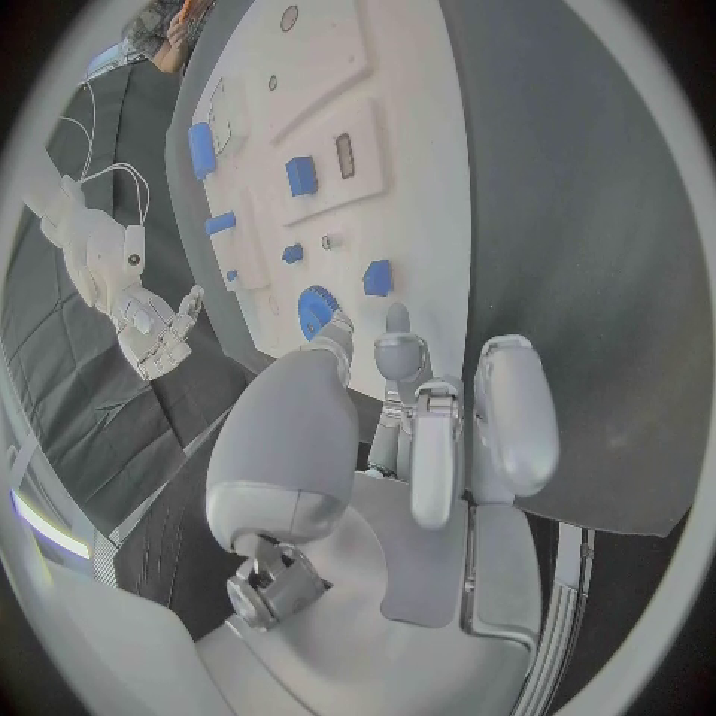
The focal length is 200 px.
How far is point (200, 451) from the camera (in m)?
0.901
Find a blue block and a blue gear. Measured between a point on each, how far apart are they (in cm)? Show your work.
Blue block: pixel (302, 170), depth ≈ 12.1 cm
Blue gear: pixel (316, 306), depth ≈ 19.4 cm
Difference in the image plane ≈ 6.9 cm
Depth difference = 19.4 - 12.1 = 7.3 cm
Distance = sqrt(difference in the image plane^2 + depth difference^2) = sqrt(6.9^2 + 7.3^2) = 10.0 cm
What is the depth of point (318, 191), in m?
0.138
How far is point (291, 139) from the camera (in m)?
0.130
